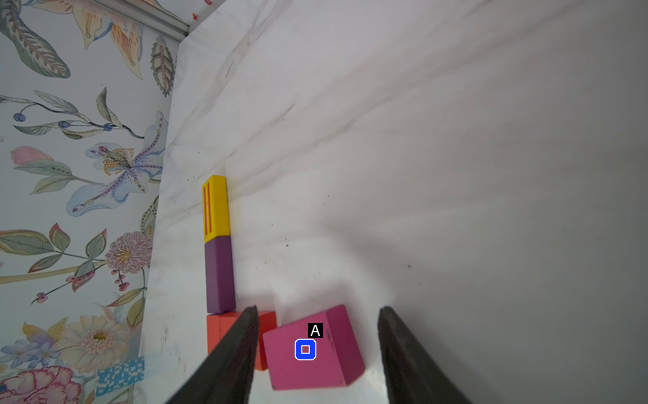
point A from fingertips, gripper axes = Left 0.6 centimeters, down 2.8 centimeters, forward 0.6 centimeters
